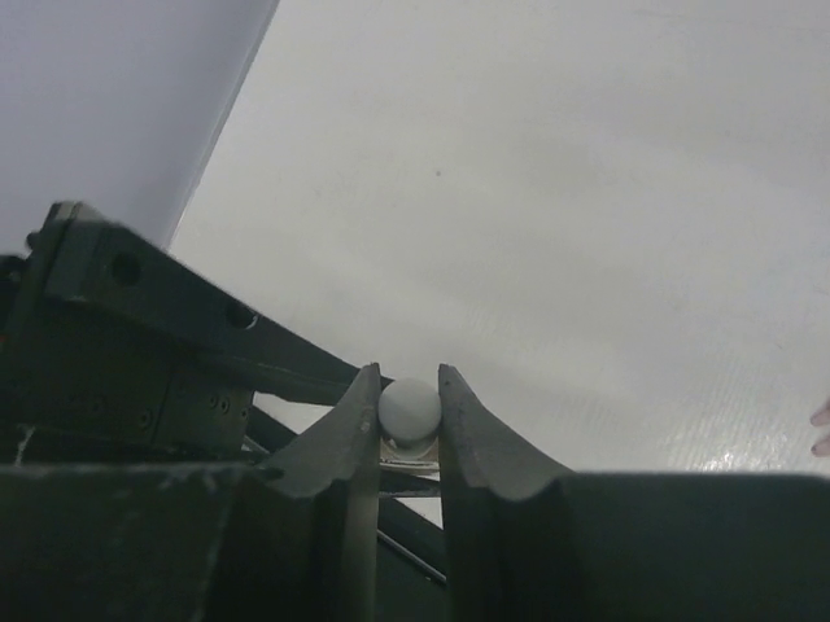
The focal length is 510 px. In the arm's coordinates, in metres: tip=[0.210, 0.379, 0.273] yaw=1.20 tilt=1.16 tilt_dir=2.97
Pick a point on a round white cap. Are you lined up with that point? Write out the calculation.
Round white cap: pixel (410, 410)
Where the gripper would land if lowered straight down: (556, 413)
Error right in the picture ≈ 0.012 m, after correcting for the viewing angle (in raw pixels, the point is left of the landing spot)
Error up in the picture ≈ -0.011 m
Picture right, in the arm's axes = (cos(yaw), sin(yaw)) = (cos(1.20), sin(1.20)) = (0.362, 0.932)
Picture up, in the arm's axes = (-sin(yaw), cos(yaw)) = (-0.932, 0.362)
Move = error right × picture right + error up × picture up = 0.012 × (0.362, 0.932) + (-0.011) × (-0.932, 0.362) = (0.015, 0.007) m
Goal = tip + move = (0.210, 0.379) + (0.015, 0.007) = (0.225, 0.386) m
Length of the move = √(0.015² + 0.007²) = 0.017 m
Lined up (within 0.02 m)? 0.017 < 0.02, so yes
